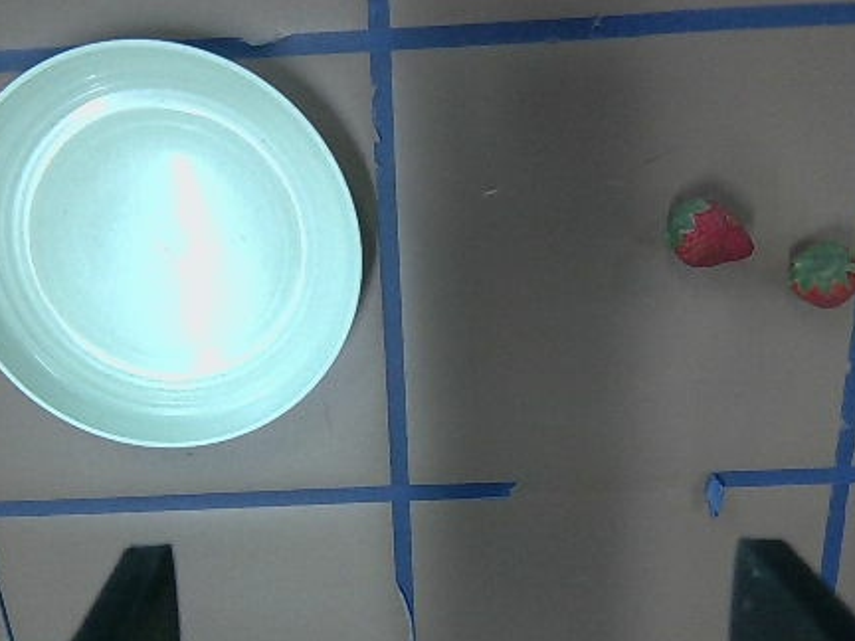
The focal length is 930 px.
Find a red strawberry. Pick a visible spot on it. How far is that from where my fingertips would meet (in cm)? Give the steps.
Where the fingertips would meet: at (452, 563), depth ≈ 15.9 cm
Red strawberry: at (707, 234), depth ≈ 42.7 cm
Ahead = object depth − fingertip depth = 42.7 − 15.9 = 26.8 cm
Right of the fingertips ≈ 13.7 cm
Down from the fingertips ≈ -8.7 cm
Straight-line distance = √(ahead² + right² + down²) = √(26.8² + 13.7² + (-8.7)²) = 31.3 cm
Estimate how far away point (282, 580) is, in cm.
52.7
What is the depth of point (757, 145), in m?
0.44
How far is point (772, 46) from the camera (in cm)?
42.6
